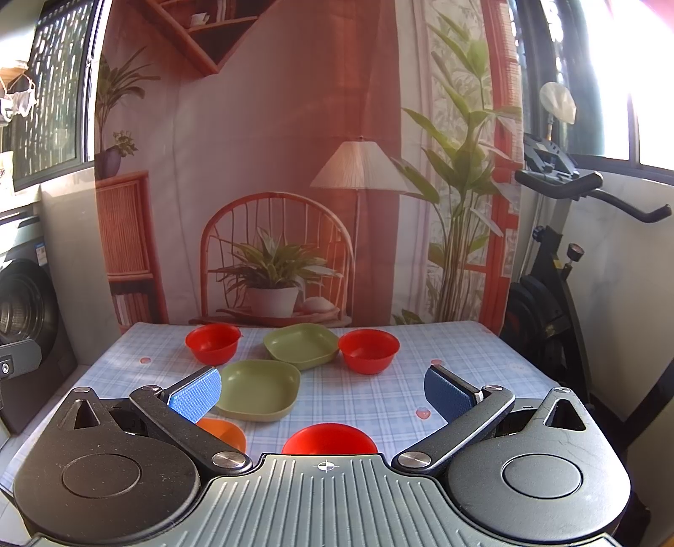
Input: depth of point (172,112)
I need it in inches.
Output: Roughly 25.9 inches
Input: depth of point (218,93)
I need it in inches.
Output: Roughly 25.6 inches
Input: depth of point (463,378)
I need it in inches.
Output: Roughly 21.9 inches
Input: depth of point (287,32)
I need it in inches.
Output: Roughly 23.3 inches
